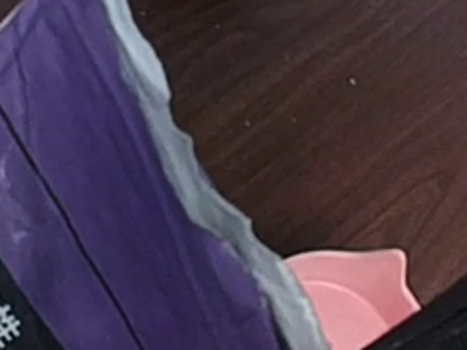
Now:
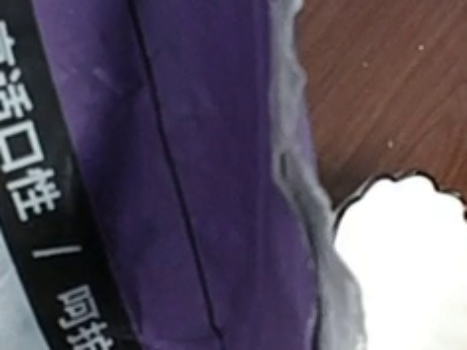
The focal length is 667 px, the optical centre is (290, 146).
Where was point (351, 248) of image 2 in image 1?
out of view
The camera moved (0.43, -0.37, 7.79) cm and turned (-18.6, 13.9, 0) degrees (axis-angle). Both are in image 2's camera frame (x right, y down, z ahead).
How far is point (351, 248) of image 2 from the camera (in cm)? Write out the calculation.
Same point in image 1: out of view, so can't triangulate
Depth by eye: about 39.0 cm
